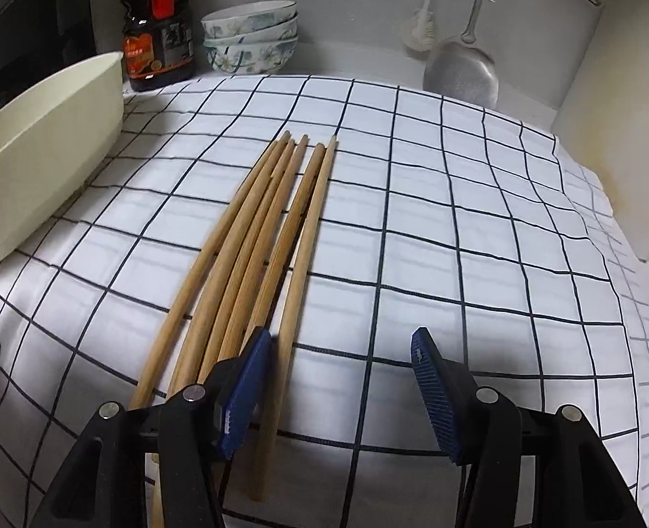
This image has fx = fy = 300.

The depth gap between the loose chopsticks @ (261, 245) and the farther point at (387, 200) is 1.4 inches.
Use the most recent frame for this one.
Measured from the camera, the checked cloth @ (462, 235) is 6.9 inches away.
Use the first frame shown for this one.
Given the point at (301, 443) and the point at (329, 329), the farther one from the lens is the point at (329, 329).
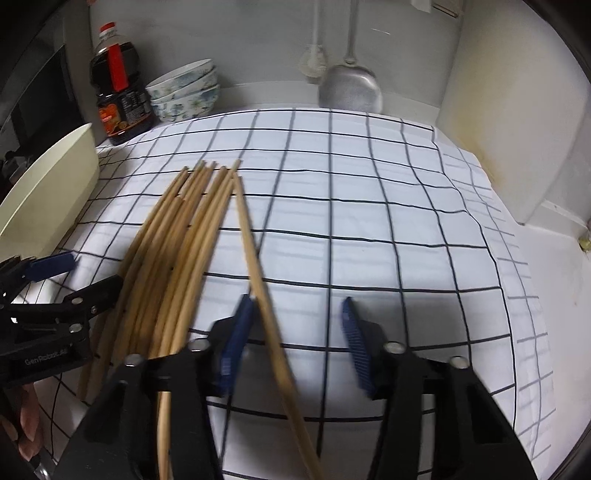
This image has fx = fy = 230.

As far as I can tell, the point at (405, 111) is 13.0 inches from the camera.
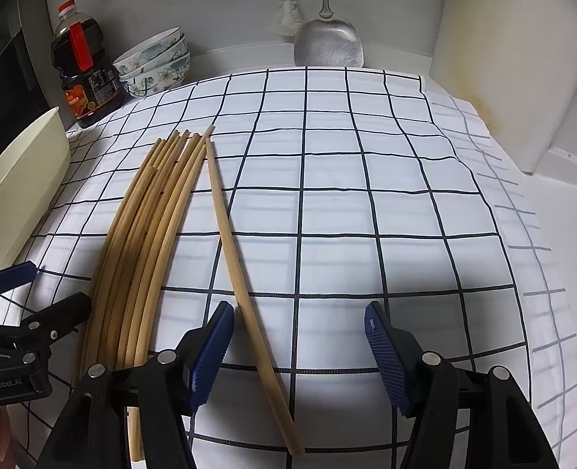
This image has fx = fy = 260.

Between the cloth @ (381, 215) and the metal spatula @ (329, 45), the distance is 10.1 inches.
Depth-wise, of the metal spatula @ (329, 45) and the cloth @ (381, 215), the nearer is the cloth.
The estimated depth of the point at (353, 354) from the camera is 4.3 inches.
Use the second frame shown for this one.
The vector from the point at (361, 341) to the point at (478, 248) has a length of 5.8 inches.
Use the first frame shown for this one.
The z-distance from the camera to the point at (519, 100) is 13.3 inches.
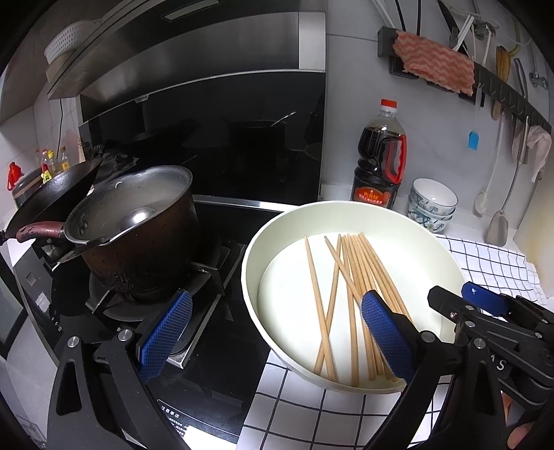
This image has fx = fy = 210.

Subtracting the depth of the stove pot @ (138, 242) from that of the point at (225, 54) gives 4.9 inches.
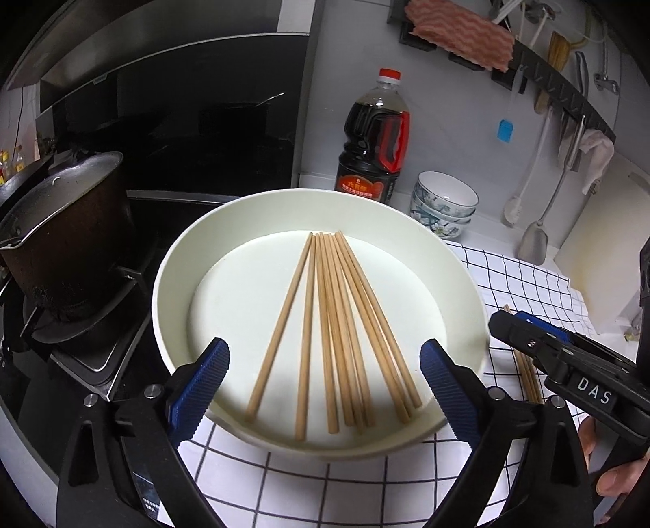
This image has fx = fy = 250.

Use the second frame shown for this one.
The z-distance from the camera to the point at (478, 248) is 5.7 inches.
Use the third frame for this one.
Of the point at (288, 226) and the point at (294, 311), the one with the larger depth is the point at (288, 226).
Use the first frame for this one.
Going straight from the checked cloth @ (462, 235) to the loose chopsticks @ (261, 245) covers 4.8 inches.
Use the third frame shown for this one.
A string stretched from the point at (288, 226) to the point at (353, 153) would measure 3.4 inches.
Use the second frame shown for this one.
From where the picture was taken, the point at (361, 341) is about 3.2 inches away.
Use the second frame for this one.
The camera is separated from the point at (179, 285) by 5.1 inches.
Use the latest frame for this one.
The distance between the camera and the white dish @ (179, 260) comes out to 7.8 inches.
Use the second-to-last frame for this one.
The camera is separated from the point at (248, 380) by 7.2 inches.
